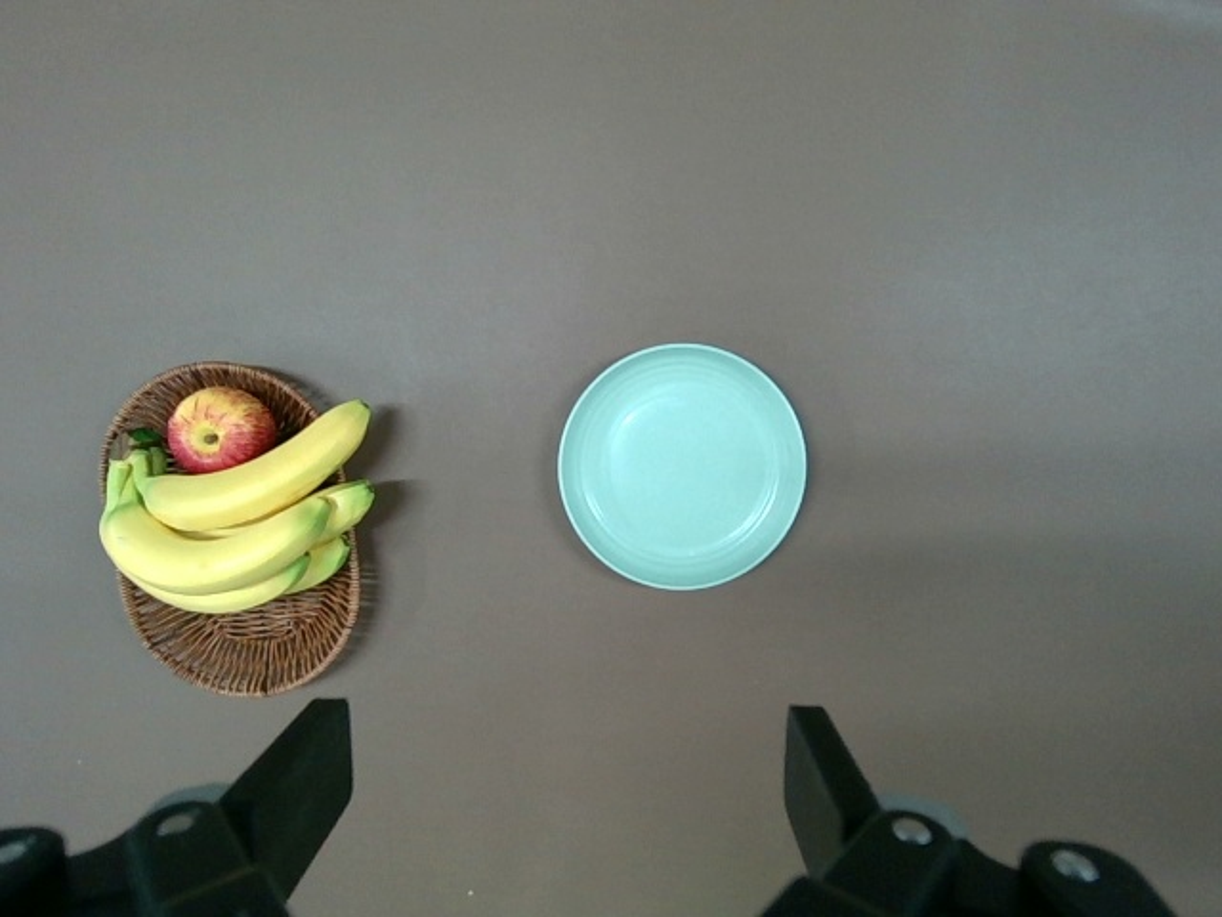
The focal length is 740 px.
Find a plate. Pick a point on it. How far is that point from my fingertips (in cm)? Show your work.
Where the fingertips would meet: pixel (570, 746), depth ≈ 16.4 cm
Plate: pixel (680, 463), depth ≈ 61.1 cm
Ahead = object depth - fingertip depth = 61.1 - 16.4 = 44.7 cm
Right of the fingertips ≈ 6.3 cm
Down from the fingertips ≈ -6.5 cm
Straight-line distance = √(ahead² + right² + down²) = √(44.7² + 6.3² + (-6.5)²) = 45.6 cm
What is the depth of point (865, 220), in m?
0.589
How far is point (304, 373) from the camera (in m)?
0.618
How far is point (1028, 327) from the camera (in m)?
0.594
